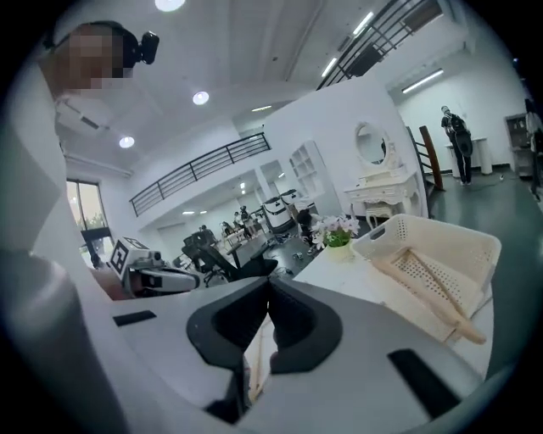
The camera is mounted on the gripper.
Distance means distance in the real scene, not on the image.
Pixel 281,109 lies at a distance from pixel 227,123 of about 9.3 ft.
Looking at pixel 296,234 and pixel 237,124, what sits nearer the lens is pixel 296,234.
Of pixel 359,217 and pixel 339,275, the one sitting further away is pixel 359,217.
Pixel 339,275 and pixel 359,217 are 7.6 ft apart.
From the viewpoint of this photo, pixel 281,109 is 9.2 ft away.
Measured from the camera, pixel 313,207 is 8.5 ft away.
